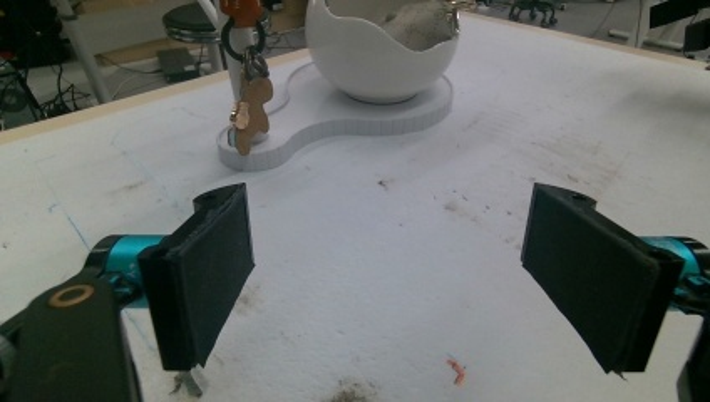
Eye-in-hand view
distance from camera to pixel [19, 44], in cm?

192.3 cm.

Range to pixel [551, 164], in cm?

28.9 cm.

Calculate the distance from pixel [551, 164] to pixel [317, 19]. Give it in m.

0.220 m.

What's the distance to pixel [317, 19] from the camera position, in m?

0.287 m.

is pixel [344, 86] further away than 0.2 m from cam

Yes.

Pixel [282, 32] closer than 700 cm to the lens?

Yes.

